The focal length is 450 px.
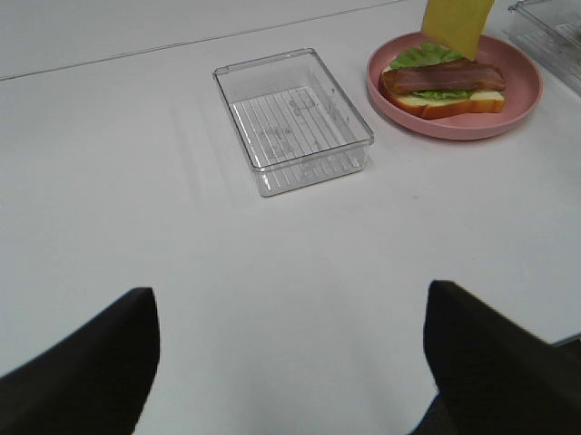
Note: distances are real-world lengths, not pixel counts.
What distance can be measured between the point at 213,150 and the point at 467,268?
0.301 meters

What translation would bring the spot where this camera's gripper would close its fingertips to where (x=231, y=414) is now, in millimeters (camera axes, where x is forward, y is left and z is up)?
(214, 42, -129)

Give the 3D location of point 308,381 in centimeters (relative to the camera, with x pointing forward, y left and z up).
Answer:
(34.8, -1.5, -14.3)

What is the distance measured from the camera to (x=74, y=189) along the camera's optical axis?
1.612ft

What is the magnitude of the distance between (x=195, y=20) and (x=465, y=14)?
17.24 inches

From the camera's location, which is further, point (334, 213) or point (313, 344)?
point (334, 213)

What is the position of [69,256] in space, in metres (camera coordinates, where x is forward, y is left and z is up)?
(0.434, 0.211, -0.056)

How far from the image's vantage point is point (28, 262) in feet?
1.412

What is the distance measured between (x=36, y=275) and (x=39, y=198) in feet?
0.332

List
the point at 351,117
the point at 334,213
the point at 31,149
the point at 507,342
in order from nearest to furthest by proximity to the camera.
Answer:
the point at 507,342 < the point at 334,213 < the point at 351,117 < the point at 31,149

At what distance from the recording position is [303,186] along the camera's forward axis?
0.483 m

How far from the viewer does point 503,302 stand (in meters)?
0.387

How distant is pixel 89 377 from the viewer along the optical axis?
0.082 meters

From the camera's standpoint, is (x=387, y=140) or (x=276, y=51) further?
(x=276, y=51)

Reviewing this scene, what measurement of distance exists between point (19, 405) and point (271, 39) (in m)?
0.678

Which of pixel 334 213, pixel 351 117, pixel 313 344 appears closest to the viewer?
pixel 313 344

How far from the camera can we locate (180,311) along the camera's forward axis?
39.1 cm

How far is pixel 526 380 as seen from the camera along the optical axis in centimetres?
7.5

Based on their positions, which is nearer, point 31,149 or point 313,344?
point 313,344

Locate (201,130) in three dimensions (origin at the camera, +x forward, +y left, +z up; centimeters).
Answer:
(55.2, 10.8, 8.4)

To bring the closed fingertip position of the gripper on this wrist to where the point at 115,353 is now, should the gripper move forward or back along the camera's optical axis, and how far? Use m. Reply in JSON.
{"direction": "back", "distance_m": 0.027}

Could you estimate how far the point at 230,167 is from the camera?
50.8 centimetres

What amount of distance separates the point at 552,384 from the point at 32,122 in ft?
2.073

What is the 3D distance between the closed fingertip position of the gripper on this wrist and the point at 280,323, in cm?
27.0

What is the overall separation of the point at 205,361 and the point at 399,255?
0.197 m

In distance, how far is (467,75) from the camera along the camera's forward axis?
0.552 metres

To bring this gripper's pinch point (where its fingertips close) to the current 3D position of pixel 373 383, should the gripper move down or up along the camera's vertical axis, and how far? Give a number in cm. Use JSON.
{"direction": "down", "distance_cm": 11.1}
